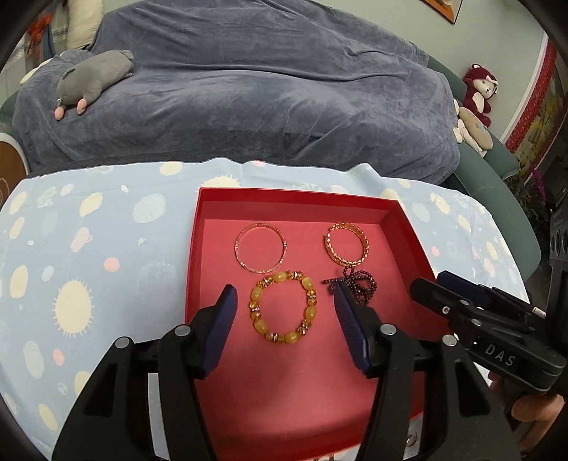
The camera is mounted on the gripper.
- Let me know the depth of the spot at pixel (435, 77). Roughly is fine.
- 85 centimetres
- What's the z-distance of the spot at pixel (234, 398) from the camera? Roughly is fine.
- 14 centimetres
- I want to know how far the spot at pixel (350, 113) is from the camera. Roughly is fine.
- 72 centimetres
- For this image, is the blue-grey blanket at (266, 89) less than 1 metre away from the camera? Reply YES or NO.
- YES
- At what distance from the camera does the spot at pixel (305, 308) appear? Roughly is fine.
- 20 centimetres
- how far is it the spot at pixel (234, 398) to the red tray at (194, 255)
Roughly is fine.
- 13 centimetres
